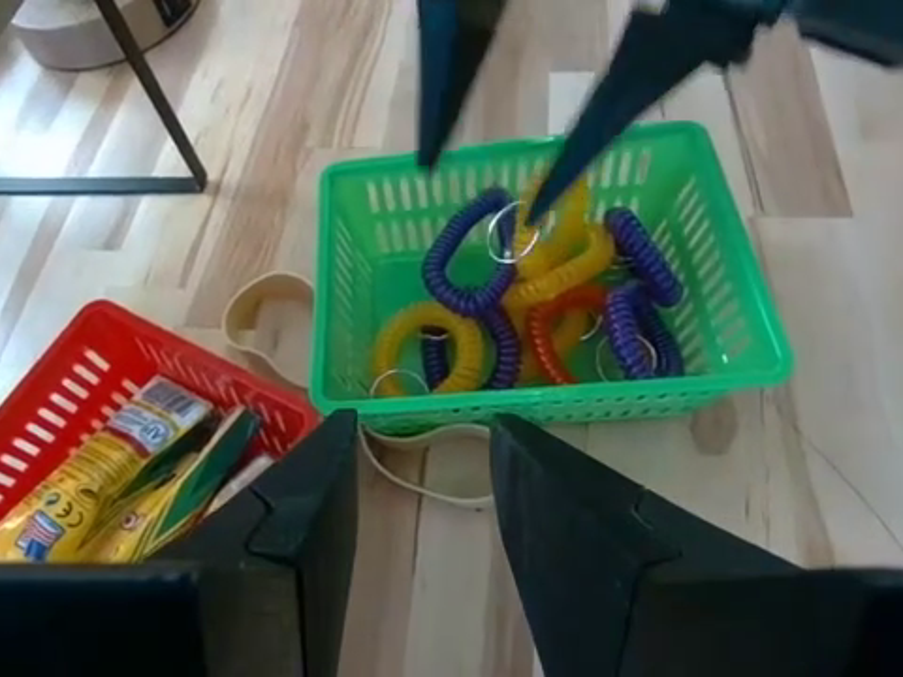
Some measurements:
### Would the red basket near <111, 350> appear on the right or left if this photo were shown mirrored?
Right

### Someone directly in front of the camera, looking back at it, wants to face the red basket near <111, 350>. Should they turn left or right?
Right

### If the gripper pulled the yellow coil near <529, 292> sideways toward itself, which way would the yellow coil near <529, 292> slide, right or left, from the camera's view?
Left

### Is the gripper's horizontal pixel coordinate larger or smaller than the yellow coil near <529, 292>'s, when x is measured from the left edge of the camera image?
Smaller

